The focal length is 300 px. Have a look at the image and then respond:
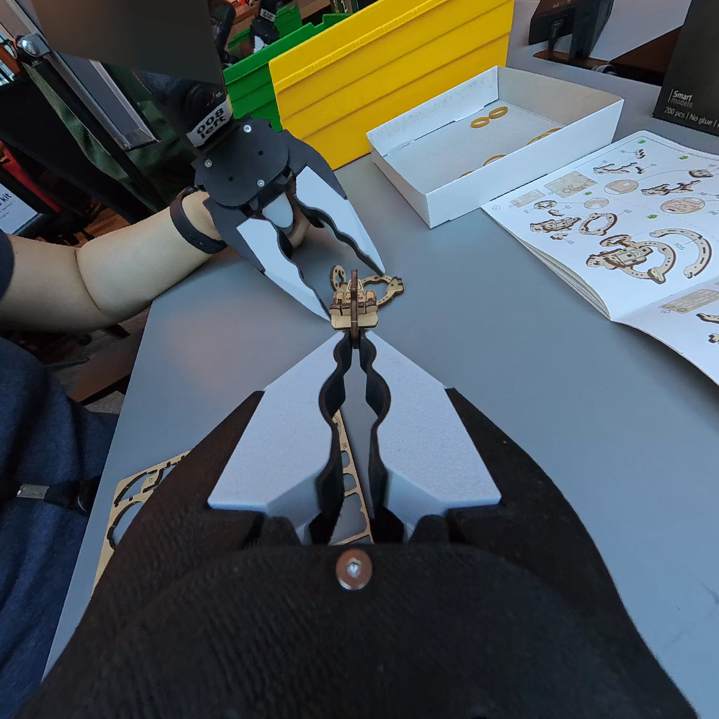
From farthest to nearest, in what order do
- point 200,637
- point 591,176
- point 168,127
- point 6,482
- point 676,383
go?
point 168,127
point 591,176
point 6,482
point 676,383
point 200,637

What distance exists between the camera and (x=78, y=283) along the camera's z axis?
350 mm

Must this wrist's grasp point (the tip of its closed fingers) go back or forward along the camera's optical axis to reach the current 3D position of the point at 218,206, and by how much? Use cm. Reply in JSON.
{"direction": "forward", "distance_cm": 8.4}

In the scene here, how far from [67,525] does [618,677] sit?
320mm

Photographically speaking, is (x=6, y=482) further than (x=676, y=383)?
Yes

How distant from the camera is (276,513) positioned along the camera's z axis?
0.064 metres

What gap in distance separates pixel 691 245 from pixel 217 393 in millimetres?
333

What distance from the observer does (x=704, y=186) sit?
0.197 m

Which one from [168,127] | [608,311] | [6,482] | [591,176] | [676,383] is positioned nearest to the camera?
[676,383]

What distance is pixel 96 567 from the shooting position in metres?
0.199

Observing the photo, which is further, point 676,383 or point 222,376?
point 222,376

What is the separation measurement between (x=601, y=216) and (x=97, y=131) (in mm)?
786

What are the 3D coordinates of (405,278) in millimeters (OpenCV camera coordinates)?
(39, -68, 254)

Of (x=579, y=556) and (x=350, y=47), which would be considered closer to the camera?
(x=579, y=556)

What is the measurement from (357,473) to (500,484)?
12.1cm

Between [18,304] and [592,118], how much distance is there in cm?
55.8

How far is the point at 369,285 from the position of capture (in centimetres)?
26.3

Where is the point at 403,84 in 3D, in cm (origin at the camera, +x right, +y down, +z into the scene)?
(5.2, -32.4, 35.6)

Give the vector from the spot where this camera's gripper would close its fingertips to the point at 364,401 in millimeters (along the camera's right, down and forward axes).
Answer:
(5, 41, 49)

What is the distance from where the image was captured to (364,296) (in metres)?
0.149

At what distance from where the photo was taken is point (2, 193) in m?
0.555

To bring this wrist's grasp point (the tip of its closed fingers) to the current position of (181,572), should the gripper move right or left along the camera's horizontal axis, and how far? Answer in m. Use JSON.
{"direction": "left", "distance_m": 0.030}

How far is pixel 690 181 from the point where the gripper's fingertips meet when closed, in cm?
25.6

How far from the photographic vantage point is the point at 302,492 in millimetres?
67

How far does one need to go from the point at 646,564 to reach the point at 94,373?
0.657 meters

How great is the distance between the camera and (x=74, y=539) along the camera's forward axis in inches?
8.78

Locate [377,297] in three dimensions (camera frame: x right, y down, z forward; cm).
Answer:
(1.5, -5.2, 25.1)
